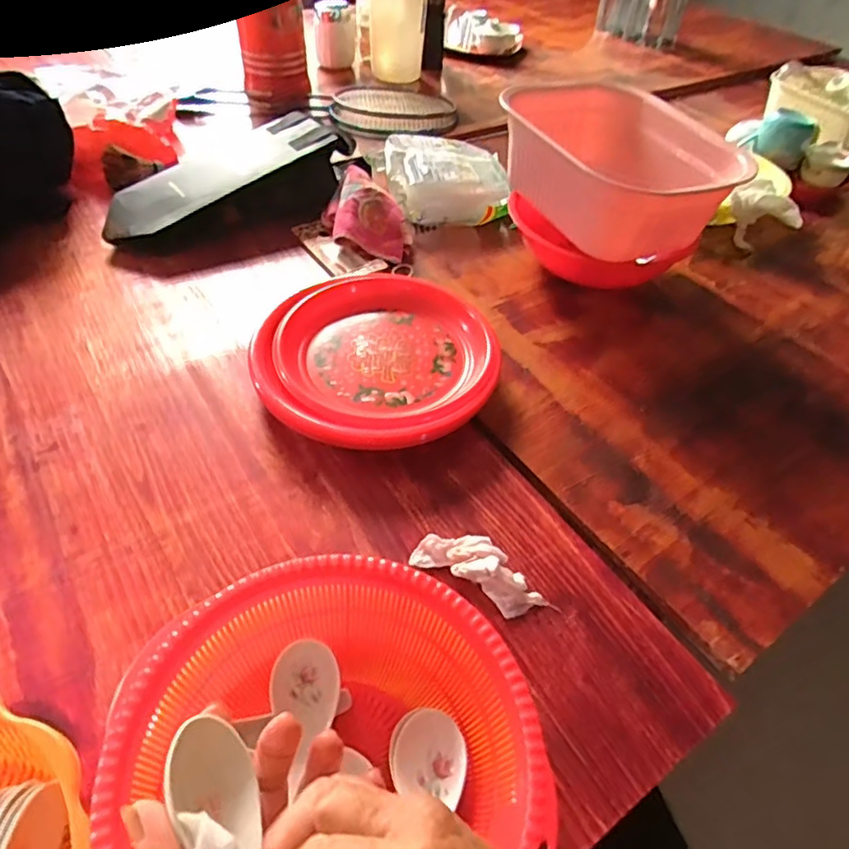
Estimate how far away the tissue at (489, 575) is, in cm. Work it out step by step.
Edges: (425, 536), (551, 606)
Real size: about 11.9 cm
Size in the image = sqrt((551 - 425)^2 + (606 - 536)^2) = 144 px
Focal length: about 600 px
Distance from the camera = focal length * real size / size in the image = 600 * 11.9 / 144 = 49.6 cm
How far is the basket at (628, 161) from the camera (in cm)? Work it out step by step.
Edges: (508, 172), (756, 172)
Real size: about 31.9 cm
Size in the image = 756 - 508 = 248 px
Distance from the camera = focal length * real size / size in the image = 600 * 31.9 / 248 = 77.2 cm
